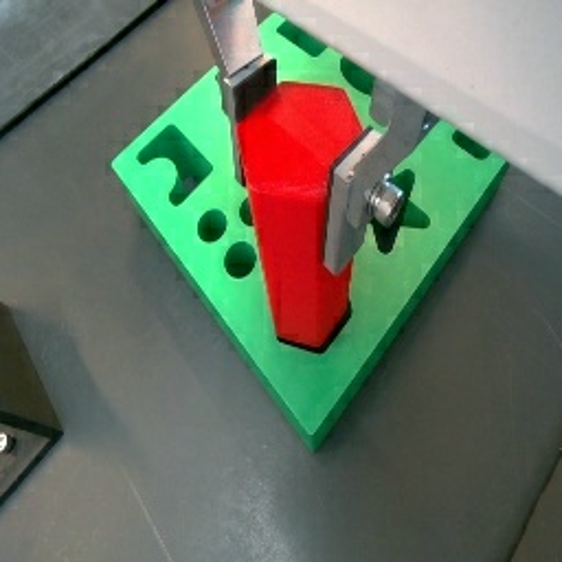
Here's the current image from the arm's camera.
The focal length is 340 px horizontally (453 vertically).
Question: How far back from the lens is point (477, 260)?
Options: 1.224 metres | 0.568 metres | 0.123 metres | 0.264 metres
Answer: 0.264 metres

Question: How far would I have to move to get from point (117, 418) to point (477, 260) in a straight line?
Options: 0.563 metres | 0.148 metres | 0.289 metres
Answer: 0.289 metres

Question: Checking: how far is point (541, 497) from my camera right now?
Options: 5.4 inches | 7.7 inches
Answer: 7.7 inches

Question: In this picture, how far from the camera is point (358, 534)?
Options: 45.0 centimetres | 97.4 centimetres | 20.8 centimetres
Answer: 20.8 centimetres

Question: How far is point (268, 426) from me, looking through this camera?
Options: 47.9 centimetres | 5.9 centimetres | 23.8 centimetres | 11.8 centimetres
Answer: 23.8 centimetres

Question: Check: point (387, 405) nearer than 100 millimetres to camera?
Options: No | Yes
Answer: No

